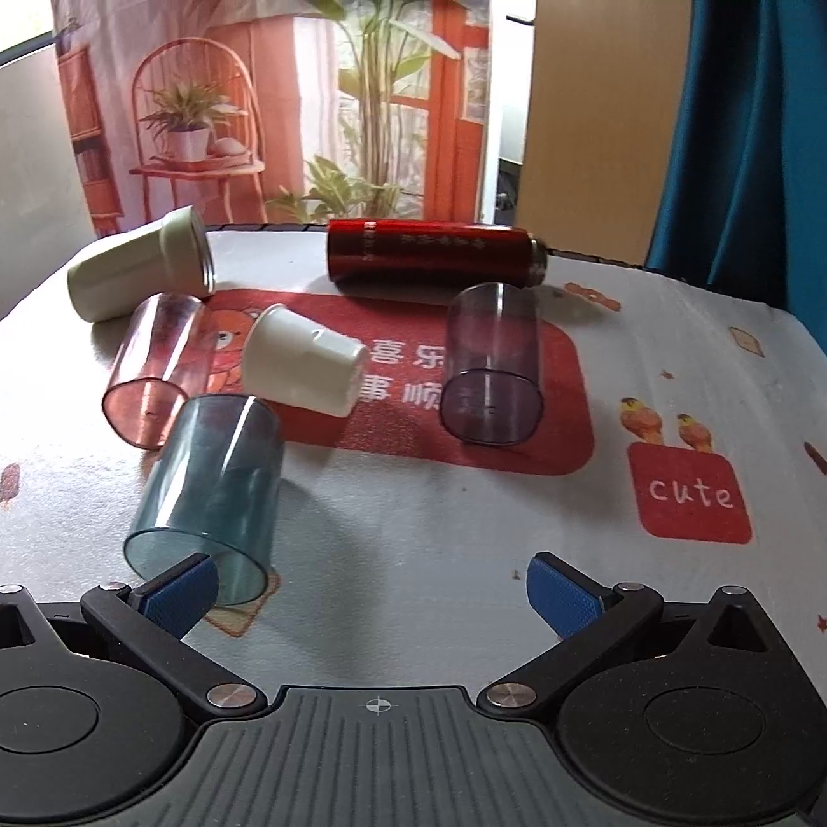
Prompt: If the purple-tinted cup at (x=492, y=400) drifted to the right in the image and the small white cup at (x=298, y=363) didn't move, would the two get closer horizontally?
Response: no

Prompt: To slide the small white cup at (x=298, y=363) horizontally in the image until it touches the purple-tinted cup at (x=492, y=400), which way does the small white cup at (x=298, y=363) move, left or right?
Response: right

